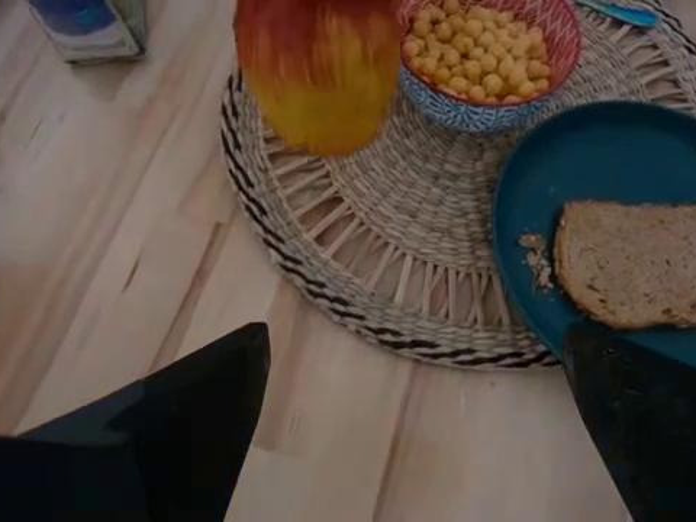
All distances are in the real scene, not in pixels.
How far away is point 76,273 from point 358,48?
22.1 cm

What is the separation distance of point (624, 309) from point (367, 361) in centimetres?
15.5

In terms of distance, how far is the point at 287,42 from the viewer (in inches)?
7.25

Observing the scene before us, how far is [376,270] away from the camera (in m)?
0.294

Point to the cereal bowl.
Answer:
(490, 51)

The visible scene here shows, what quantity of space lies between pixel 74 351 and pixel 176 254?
0.257 ft

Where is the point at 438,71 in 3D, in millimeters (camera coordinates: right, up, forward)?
(58, 120, 294)

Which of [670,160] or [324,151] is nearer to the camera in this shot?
[324,151]

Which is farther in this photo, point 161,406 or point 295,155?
point 295,155

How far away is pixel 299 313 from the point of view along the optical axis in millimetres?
287

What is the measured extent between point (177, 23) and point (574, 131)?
0.996 feet

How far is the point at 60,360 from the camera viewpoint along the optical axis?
0.911 feet

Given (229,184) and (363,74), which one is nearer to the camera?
(363,74)

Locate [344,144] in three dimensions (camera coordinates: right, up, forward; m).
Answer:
(-0.001, 0.055, 0.221)

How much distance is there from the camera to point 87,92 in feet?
1.128

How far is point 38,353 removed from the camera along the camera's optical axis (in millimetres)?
279

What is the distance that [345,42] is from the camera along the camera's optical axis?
18.4 centimetres

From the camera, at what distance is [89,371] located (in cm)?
27.5
